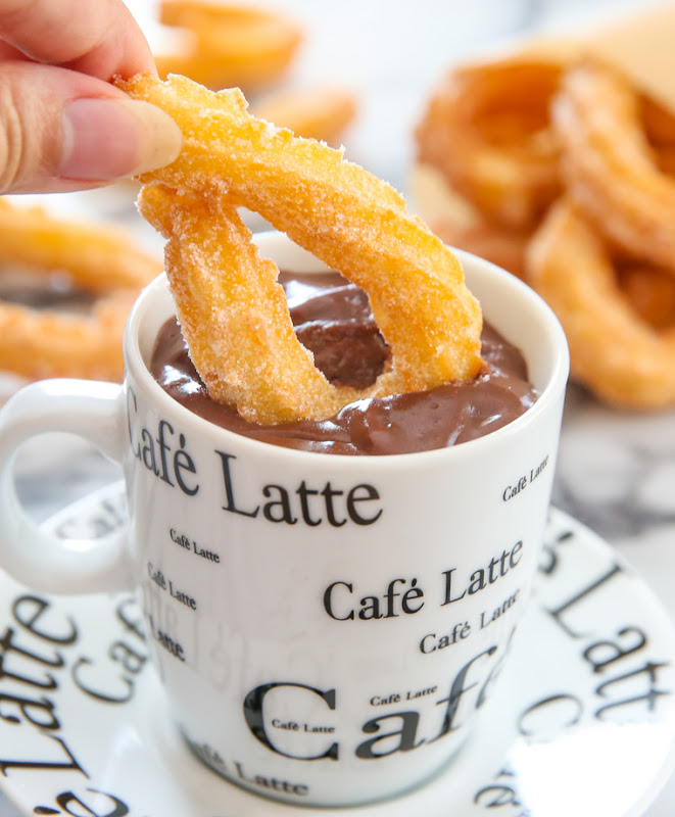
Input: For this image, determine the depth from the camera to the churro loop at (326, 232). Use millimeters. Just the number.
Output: 215
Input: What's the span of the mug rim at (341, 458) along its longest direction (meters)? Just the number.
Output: 0.064
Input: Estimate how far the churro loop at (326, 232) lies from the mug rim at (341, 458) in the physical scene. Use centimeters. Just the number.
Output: 3.3
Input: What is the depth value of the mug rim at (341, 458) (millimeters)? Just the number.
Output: 205
